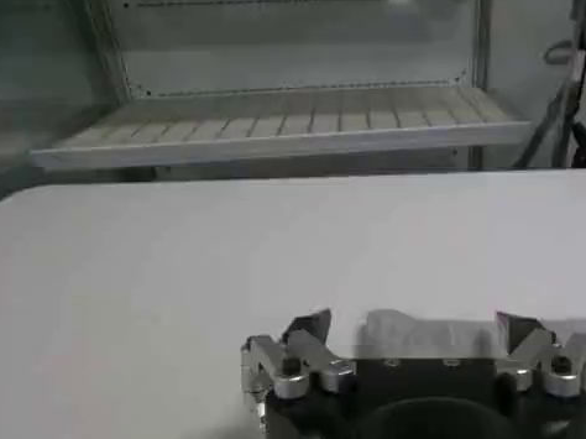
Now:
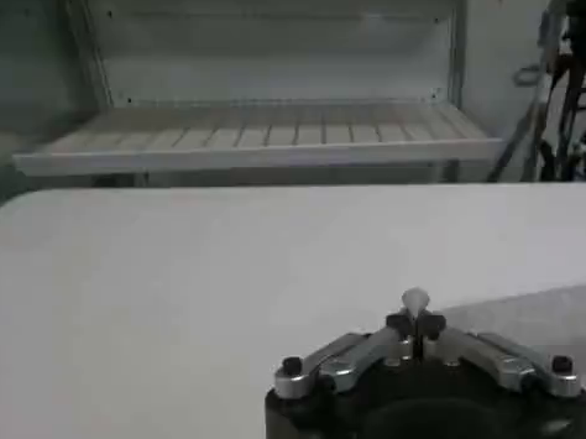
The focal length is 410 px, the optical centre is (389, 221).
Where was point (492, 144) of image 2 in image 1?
[520, 127]
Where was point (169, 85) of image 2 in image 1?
[188, 77]
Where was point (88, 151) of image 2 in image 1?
[104, 145]
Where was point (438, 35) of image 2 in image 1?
[462, 13]
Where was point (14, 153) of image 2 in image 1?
[32, 149]
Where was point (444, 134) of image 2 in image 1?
[467, 118]
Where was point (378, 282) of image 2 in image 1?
[376, 286]
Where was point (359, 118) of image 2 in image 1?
[378, 104]
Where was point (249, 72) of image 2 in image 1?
[265, 60]
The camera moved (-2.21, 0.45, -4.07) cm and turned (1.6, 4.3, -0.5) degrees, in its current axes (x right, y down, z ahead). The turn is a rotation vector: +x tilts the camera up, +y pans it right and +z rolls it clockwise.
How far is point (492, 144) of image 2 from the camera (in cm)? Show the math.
In image 1: (520, 127)
Lens distortion: small
With the camera's turn undone = (520, 127) rotated by (-1.6, -4.3, 0.5) degrees = (487, 142)
Shift in x = 487 - 492 = -5 px, too small to triangulate
Estimated depth ≈ 83.5 cm
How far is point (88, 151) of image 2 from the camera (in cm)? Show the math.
In image 1: (104, 145)
Lens distortion: small
With the camera's turn undone = (104, 145) rotated by (-1.6, -4.3, 0.5) degrees = (58, 150)
Shift in x = 58 - 88 = -30 px
Pixels from centre = 58 - 389 = -331 px
Depth = (focal length * move right - pixels from centre * move ahead) / shift = (410 * (-2.21) - (-331) * (-4.07)) / (-30) = (-906.1 - 1347.17) / (-30) = -2253.27 / (-30) = 75.1 cm
